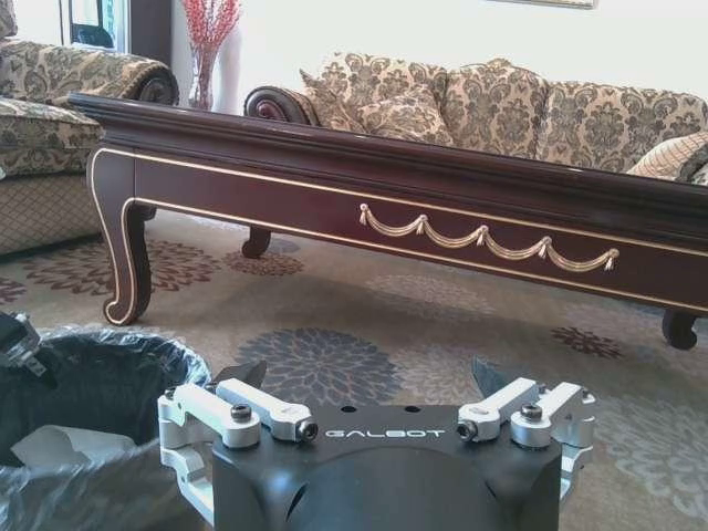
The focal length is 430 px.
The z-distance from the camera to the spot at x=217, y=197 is 0.88 m.
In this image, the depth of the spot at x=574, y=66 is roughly 2.44 m.
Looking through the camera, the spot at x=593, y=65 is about 2.42 m away.
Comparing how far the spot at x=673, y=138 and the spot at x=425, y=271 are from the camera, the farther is the spot at x=673, y=138.
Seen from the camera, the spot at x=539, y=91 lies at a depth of 2.28 m.
